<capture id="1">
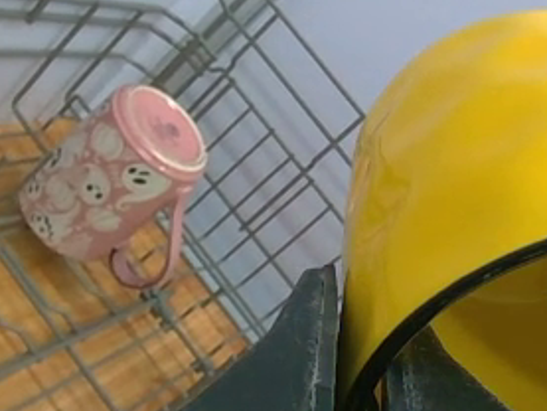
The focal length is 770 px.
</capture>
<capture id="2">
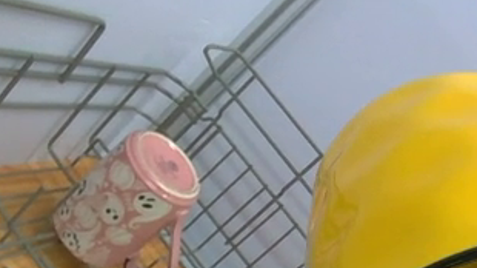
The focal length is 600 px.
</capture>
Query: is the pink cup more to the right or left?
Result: left
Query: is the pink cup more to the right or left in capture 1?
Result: left
